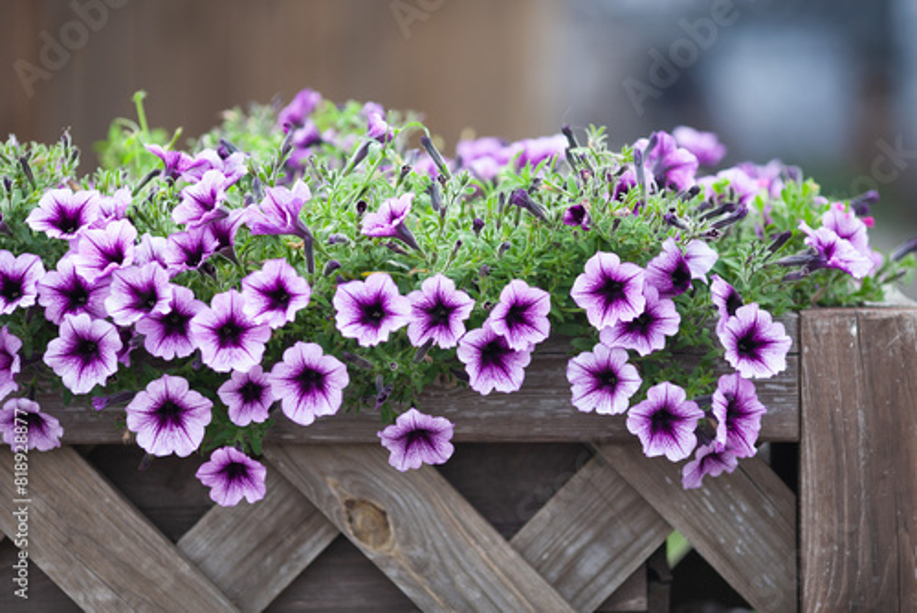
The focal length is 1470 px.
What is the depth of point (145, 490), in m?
0.934
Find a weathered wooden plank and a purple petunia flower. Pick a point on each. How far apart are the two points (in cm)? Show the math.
Weathered wooden plank: at (485, 415), depth ≈ 89.7 cm
Purple petunia flower: at (169, 417), depth ≈ 86.1 cm
Difference across the image ≈ 18.6 cm
Depth difference = 89.7 − 86.1 = 3.6 cm
Total distance = √(difference across the image² + depth difference²) = √(18.6² + 3.6²) = 18.9 cm
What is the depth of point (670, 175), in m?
0.985
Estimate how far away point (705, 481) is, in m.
0.911
